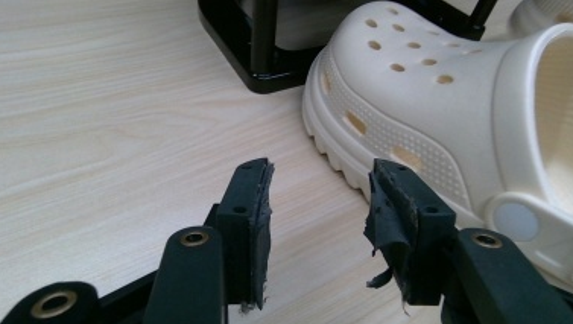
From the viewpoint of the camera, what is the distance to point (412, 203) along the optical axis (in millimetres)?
79

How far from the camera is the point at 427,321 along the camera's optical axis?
15.3cm

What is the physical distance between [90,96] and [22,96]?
1.67 inches

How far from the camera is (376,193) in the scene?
97 mm

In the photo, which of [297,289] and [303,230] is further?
[303,230]

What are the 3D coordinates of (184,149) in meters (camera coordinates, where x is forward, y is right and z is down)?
(0.209, -0.064, -0.008)

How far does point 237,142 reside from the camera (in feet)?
0.714

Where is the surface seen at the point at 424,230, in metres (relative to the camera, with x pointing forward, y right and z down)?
(0.074, 0.032, 0.016)

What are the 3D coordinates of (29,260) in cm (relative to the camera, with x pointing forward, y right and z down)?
(15.5, -12.0, 4.6)

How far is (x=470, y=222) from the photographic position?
0.150 metres

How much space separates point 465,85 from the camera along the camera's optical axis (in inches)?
6.10

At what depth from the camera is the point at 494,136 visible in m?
0.139

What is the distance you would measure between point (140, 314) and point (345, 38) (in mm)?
193

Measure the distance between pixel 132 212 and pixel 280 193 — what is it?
81 millimetres

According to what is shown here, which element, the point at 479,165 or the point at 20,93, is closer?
the point at 479,165

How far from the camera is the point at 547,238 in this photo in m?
0.125

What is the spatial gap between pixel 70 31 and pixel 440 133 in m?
0.301

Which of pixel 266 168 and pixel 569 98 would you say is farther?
pixel 569 98

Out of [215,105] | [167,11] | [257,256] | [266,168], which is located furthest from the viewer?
[167,11]

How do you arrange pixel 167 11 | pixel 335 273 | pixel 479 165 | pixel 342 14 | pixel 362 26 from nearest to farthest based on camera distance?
1. pixel 479 165
2. pixel 335 273
3. pixel 362 26
4. pixel 167 11
5. pixel 342 14

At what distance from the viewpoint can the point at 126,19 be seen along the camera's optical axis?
30.6 centimetres

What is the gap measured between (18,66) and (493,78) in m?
0.308

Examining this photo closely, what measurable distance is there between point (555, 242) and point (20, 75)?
1.083 feet
